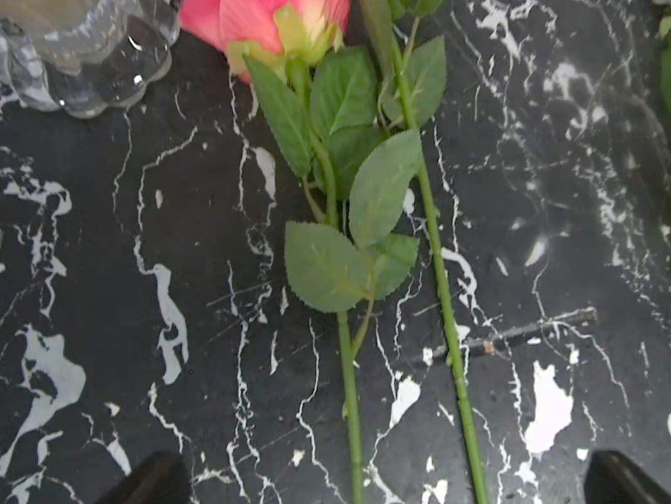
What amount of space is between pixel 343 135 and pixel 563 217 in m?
0.128

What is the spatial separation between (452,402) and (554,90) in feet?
0.576

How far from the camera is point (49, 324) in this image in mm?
215

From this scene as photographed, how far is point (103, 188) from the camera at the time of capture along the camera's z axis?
0.738ft

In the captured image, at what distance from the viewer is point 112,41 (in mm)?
219

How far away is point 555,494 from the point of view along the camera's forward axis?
200mm

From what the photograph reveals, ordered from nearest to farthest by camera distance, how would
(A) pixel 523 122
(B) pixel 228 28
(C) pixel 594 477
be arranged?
(C) pixel 594 477, (B) pixel 228 28, (A) pixel 523 122

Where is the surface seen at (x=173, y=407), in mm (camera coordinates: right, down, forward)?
(-72, 66, 209)

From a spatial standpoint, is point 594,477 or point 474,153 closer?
point 594,477

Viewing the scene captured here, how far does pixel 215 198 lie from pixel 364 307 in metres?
0.091

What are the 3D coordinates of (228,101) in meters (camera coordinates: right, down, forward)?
(-0.055, -0.076, 0.233)

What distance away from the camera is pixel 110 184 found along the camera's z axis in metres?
0.226

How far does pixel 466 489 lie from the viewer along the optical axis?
0.661ft

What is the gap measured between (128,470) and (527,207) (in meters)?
0.226

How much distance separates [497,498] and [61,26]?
11.15 inches

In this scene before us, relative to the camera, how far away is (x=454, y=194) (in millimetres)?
224

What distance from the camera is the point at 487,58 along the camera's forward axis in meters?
0.236

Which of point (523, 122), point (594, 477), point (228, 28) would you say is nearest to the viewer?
point (594, 477)

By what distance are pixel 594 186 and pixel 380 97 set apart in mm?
130

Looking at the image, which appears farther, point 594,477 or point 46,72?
point 46,72

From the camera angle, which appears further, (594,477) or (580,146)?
(580,146)

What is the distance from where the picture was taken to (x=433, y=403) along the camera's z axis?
0.208 meters

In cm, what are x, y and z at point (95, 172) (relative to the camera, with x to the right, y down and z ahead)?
(-11.6, -3.8, 22.6)
